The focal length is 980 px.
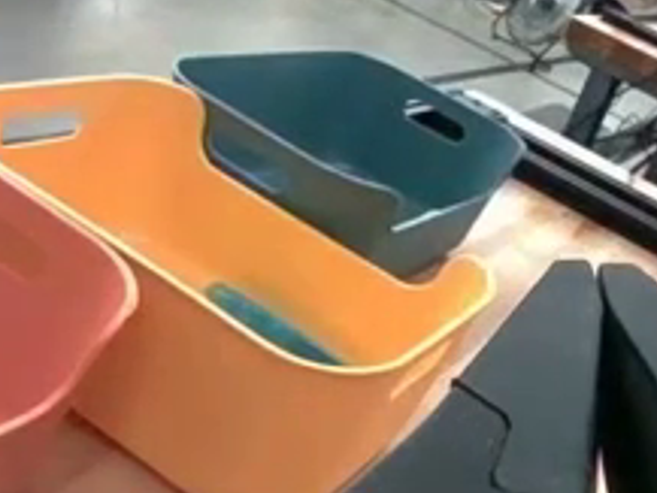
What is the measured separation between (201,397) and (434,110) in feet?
1.164

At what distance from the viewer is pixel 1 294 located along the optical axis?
352mm

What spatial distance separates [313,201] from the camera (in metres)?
0.468

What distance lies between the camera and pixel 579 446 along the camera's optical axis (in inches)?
2.58

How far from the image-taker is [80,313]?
333mm

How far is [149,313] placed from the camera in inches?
13.08

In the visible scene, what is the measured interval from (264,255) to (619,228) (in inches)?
15.50

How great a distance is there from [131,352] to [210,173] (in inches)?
6.12

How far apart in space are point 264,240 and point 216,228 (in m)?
0.027

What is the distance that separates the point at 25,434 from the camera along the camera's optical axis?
299mm

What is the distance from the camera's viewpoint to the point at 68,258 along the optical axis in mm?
335

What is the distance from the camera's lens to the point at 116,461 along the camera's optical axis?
0.367 m

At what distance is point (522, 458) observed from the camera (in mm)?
64

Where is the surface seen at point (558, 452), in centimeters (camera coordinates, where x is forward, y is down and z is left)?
(6.5, 1.4, -1.5)

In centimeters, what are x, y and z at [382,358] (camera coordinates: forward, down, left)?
(44.8, 4.9, -2.6)

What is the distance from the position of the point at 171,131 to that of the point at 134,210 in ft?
0.136

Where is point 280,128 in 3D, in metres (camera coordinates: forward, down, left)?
(0.613, -0.073, 0.028)

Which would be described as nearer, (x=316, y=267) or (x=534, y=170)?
(x=316, y=267)

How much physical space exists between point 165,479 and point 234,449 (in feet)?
0.129
